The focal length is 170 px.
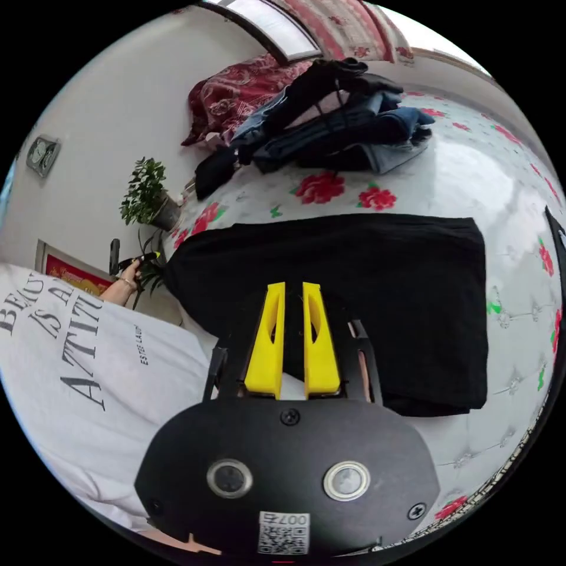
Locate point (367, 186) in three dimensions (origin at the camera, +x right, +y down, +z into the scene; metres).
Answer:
(0.195, -0.240, 0.317)

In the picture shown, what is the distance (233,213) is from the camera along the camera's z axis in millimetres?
553

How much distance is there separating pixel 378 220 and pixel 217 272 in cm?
41.0

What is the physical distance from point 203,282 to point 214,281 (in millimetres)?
49

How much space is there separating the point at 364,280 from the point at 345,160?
1.092 ft

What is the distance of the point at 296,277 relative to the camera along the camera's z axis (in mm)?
319

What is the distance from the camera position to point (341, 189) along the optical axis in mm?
352

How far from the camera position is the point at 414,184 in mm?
258

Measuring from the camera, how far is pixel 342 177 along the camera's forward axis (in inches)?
14.32

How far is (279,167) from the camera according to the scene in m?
0.519

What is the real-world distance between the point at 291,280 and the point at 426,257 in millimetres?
249

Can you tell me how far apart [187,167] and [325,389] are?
158.5 centimetres

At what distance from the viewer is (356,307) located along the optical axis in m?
0.248

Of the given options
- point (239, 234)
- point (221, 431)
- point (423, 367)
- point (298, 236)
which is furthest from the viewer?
point (239, 234)

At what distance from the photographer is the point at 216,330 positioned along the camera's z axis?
1.220 feet

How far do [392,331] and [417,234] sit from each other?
0.177 m

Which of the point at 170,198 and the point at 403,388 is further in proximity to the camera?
the point at 170,198

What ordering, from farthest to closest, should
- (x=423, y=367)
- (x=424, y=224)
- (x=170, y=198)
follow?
1. (x=170, y=198)
2. (x=424, y=224)
3. (x=423, y=367)

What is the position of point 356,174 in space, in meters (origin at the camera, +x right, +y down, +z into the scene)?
(0.188, -0.297, 0.345)

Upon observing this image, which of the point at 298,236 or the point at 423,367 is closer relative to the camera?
the point at 423,367

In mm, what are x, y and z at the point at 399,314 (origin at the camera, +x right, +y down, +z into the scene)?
(173, 38, 213)

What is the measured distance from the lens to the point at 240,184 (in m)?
0.626

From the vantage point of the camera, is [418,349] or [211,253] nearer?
[418,349]
